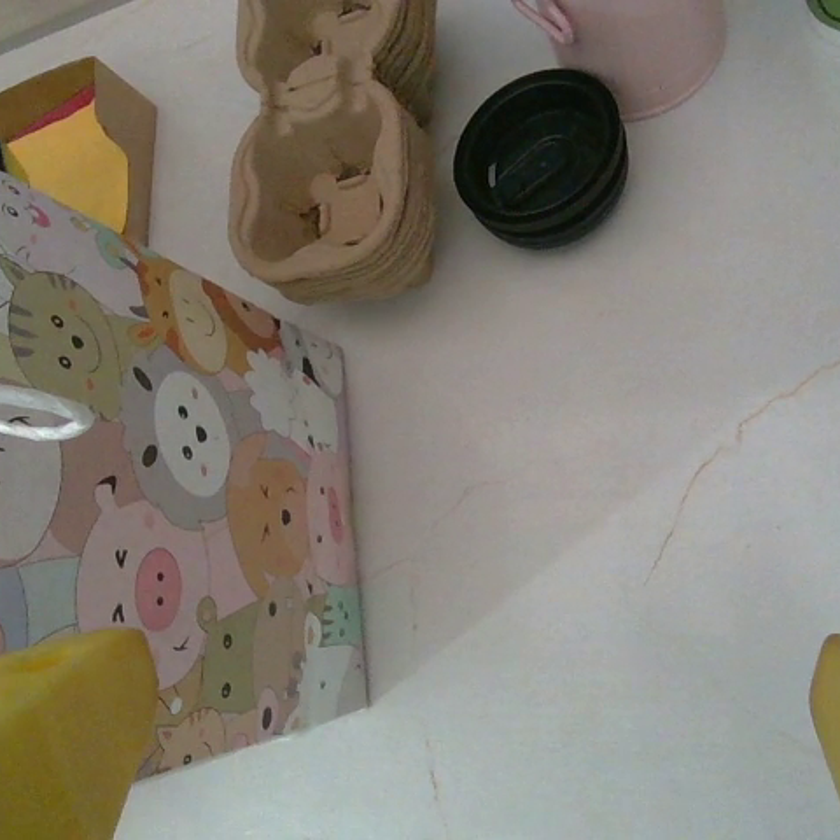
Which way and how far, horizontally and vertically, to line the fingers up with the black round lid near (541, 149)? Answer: 3.2 centimeters right, 3.6 centimeters up
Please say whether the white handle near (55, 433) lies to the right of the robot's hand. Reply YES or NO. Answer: NO
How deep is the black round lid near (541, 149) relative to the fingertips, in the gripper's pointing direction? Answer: Approximately 32.7 centimeters
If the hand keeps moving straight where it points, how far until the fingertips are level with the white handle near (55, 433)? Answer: Approximately 10.0 centimeters
